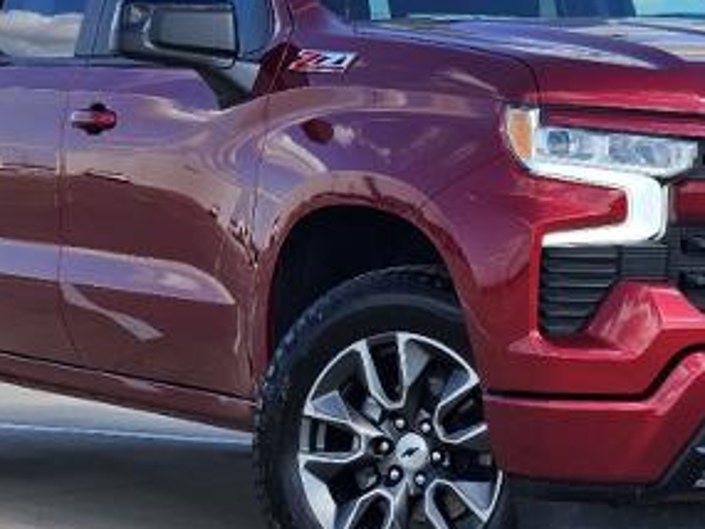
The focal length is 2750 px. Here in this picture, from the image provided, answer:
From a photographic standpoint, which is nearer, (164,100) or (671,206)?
(671,206)

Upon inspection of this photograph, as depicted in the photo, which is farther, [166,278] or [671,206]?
[166,278]

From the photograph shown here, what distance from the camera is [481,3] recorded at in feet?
24.6

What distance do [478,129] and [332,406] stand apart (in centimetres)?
86

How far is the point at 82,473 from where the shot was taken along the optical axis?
33.1ft

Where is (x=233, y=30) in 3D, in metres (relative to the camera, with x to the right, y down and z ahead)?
(-0.31, -0.60, 7.11)

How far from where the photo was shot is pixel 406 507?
662 cm

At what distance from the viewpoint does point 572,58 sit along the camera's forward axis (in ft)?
20.7

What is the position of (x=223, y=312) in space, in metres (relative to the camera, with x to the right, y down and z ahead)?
(-0.34, 0.13, 7.30)

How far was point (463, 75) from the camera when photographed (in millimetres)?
6427

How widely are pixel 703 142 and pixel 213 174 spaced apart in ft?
5.31

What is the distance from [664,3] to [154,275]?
167cm

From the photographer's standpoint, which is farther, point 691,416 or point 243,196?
point 243,196

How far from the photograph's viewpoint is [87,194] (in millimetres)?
7916

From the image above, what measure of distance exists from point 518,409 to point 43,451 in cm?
494

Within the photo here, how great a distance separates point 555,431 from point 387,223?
40.4 inches

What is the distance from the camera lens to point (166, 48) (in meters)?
7.19

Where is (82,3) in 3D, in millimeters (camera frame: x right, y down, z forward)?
(-822, -797, 8439)

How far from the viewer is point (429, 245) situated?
22.5 ft

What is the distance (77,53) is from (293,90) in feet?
4.68

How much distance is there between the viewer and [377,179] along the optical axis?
21.6 ft
